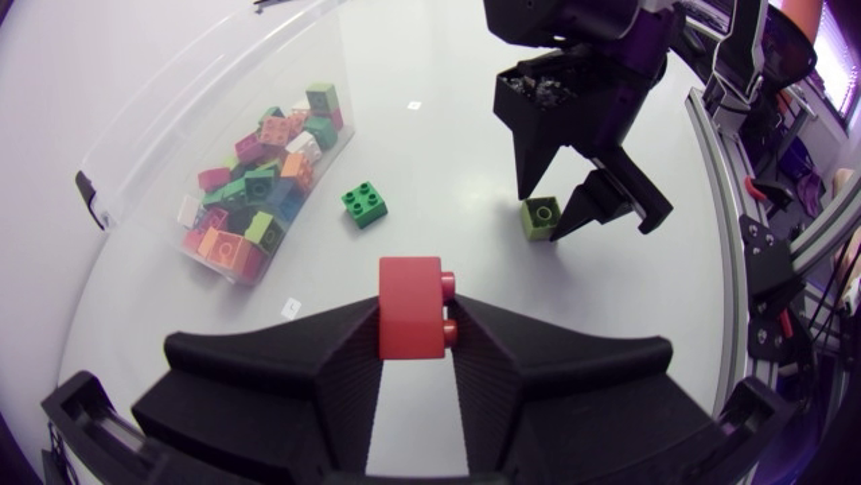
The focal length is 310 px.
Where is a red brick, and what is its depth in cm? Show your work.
Location: (410, 299)
Edges: (417, 256), (417, 359)
Apparent span = 359 - 256 = 103 px
True span ≈ 3.3 cm
Distance = focal length × true span / apparent span = 310 × 3.3 / 103 = 9.9 cm
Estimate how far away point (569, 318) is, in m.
0.217
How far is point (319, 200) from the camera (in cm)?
30.9
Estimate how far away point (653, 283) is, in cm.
21.8
